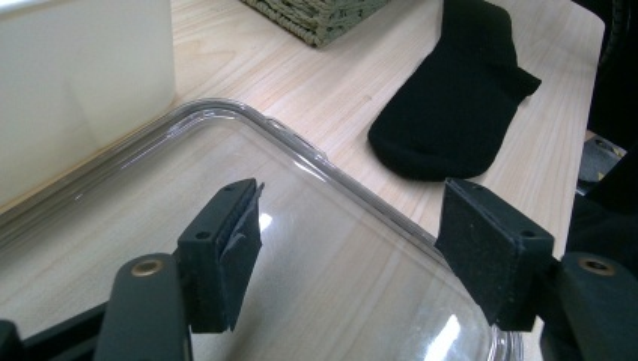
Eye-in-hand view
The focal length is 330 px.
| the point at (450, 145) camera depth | 20.7 cm |
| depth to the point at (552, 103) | 27.6 cm |
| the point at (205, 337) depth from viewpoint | 12.4 cm |
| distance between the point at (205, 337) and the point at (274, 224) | 5.5 cm |
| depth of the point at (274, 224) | 15.5 cm |
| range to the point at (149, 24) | 13.0 cm |
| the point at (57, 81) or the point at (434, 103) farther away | The point at (434, 103) |
